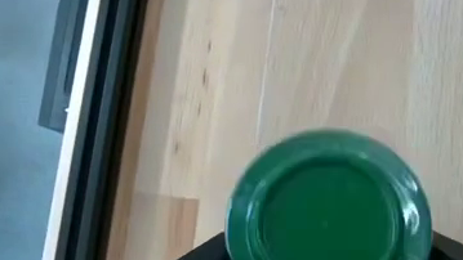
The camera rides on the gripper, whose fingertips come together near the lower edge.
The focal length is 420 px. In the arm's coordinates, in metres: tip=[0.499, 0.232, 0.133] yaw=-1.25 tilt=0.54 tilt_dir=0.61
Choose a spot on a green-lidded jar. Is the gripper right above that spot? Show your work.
Green-lidded jar: pixel (330, 223)
Going straight down, the gripper lands at: (327, 248)
Error right in the image ≈ 0.003 m
Error up in the image ≈ 0.004 m
Image right, in the arm's axes = (cos(yaw), sin(yaw)) = (cos(-1.25), sin(-1.25)) = (0.315, -0.949)
Image up, in the arm's axes = (-sin(yaw), cos(yaw)) = (0.949, 0.315)
Move = error right · image right + error up · image up = 0.003 · (0.315, -0.949) + 0.004 · (0.949, 0.315) = (0.005, -0.002) m
Goal = tip + move = (0.499, 0.232) + (0.005, -0.002) = (0.504, 0.230) m
Length of the move = √(0.005² + (-0.002)²) = 0.005 m
Lined up (within 0.02 m)? 0.005 < 0.02, so yes
